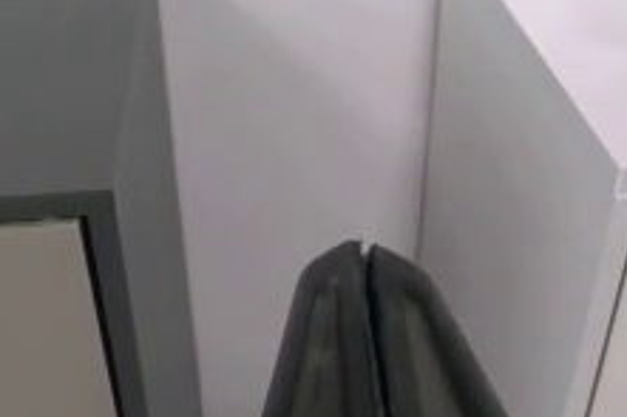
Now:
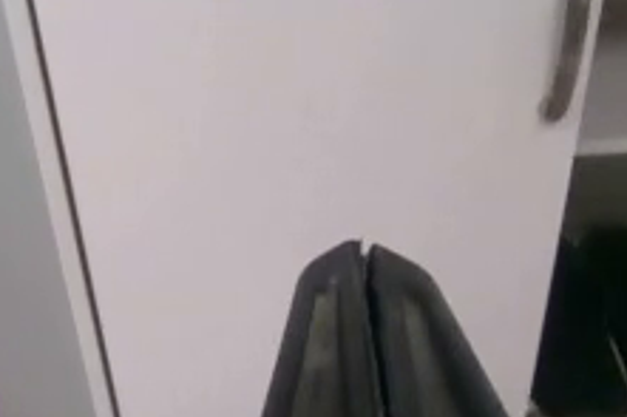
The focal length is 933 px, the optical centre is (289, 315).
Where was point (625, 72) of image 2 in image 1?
out of view
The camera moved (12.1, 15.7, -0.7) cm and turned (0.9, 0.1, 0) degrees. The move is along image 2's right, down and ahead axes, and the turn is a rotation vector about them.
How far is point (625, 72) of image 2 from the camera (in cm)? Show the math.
Match in image 1: out of view, so can't triangulate
Depth ≈ 59.8 cm
